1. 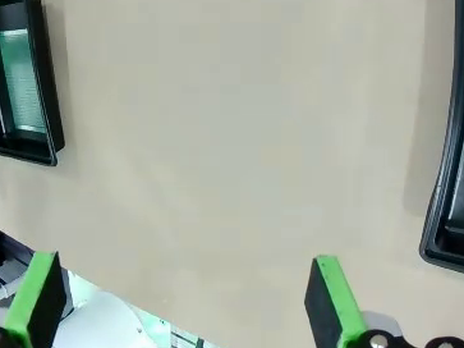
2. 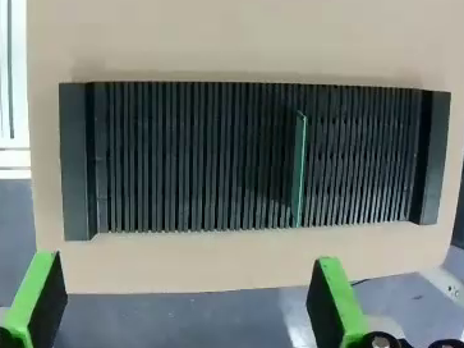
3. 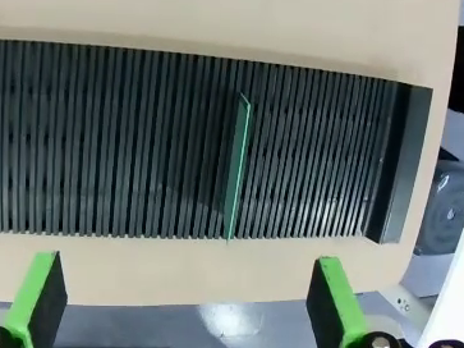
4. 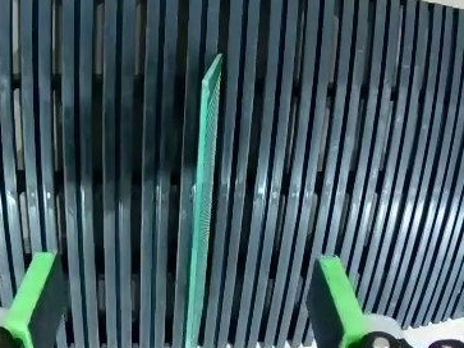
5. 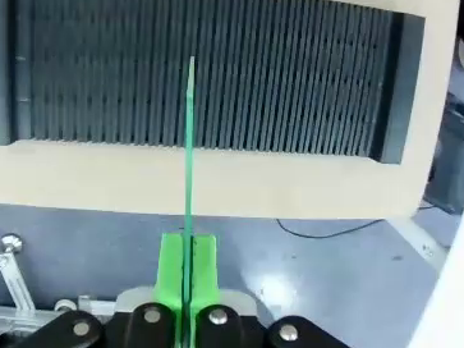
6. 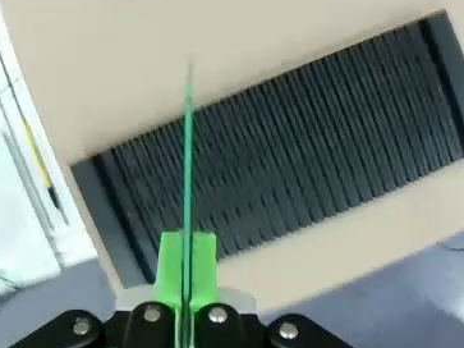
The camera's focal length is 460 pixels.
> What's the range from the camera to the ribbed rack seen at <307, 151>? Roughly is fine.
About 53 cm.
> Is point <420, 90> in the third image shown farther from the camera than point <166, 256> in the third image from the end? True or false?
True.
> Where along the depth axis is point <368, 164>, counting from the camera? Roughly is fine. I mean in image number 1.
About 31 cm.
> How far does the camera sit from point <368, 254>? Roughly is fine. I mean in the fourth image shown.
About 22 cm.
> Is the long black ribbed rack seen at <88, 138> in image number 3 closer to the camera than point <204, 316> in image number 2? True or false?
True.
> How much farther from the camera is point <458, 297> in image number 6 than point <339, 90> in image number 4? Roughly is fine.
135 cm.
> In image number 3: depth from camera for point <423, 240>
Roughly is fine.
About 125 cm.
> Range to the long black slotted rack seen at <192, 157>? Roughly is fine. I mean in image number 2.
About 52 cm.
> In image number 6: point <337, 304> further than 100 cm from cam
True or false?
True.
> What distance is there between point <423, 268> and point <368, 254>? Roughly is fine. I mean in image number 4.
About 4 cm.
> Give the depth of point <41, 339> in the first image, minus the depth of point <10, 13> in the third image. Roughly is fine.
-24 cm.
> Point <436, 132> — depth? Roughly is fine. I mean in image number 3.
About 53 cm.
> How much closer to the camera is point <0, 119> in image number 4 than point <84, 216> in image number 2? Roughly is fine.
32 cm.
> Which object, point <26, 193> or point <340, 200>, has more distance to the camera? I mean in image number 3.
Point <340, 200>.
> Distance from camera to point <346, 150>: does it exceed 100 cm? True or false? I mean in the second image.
False.
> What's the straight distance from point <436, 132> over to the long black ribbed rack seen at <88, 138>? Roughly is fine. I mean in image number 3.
About 41 cm.
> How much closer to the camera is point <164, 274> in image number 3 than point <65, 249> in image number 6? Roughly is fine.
24 cm.
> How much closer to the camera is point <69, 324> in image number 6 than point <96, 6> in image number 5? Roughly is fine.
33 cm.
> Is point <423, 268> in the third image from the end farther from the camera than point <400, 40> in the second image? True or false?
False.
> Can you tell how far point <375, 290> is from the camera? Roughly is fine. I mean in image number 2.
About 177 cm.
